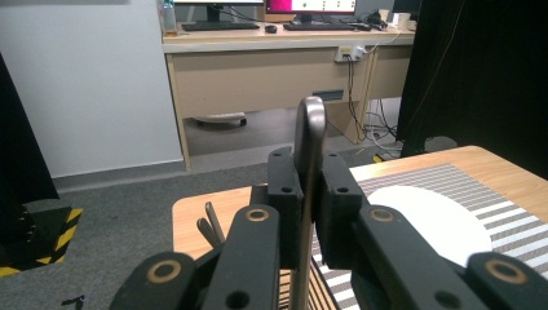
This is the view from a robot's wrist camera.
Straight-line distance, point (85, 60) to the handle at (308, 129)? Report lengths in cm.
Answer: 146.0 cm.
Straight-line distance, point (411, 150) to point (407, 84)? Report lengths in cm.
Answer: 41.0 cm.
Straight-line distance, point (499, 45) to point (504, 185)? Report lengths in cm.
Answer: 110.3 cm.
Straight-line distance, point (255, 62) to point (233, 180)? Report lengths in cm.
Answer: 64.9 cm.
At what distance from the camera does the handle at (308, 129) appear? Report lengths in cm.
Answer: 8.6 cm.
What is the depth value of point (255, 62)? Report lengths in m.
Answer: 1.480 m.
